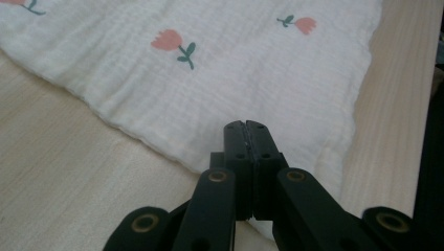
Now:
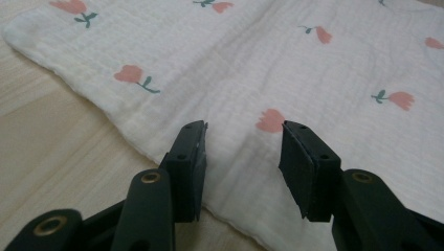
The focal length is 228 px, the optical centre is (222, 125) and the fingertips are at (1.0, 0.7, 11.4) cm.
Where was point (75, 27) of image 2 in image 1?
out of view
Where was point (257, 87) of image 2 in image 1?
[158, 10]
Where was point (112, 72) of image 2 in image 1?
out of view
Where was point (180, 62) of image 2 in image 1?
out of view
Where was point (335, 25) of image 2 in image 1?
out of view
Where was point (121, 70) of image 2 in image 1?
out of view
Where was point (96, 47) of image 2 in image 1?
out of view
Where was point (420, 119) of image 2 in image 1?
[316, 43]
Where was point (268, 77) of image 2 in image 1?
[172, 2]
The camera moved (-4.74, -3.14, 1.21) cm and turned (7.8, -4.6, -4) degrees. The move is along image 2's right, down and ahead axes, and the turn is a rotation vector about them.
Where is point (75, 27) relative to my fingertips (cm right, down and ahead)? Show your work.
Match in image 1: out of view, so can't triangulate
Depth ≈ 14.4 cm
Right of the camera ≈ -9.4 cm
Down from the camera ≈ -6.3 cm
Offset = (right, down, depth) - fingertips = (-9.4, -6.3, 14.4) - (1.0, 0.7, 11.4) = (-10.4, -7.0, 3.0) cm
If I closed now, would that point be between the fingertips? no
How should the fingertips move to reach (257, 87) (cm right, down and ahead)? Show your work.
Match in image 1: (158, 10)
Lens distortion: small
Without the rotation = (158, 10) rotated by (-7.8, 4.6, 4) degrees = (187, 45)
Shift in x = 187 - 257 = -70 px
Pixels from centre = 187 - 222 = -35 px
Depth = (focal length × move right - pixels from centre × move ahead) / shift = (228 × (-4.74) - (-35) × 1.21) / (-70) = (-1080.72 - (-42.35)) / (-70) = -1038.37 / (-70) = 14.8 cm
Right of the camera = (x - centre x) × depth / focal length = (257 - 222) × 14.8 / 228 = 2.3 cm
Down from the camera = (y - centre y) × depth / focal length = (87 - 125) × 14.8 / 228 = -2.5 cm
Offset = (right, down, depth) - fingertips = (2.3, -2.5, 14.8) - (1.0, 0.7, 11.4) = (1.3, -3.2, 3.4) cm
If I closed now, would that point be between the fingertips? no
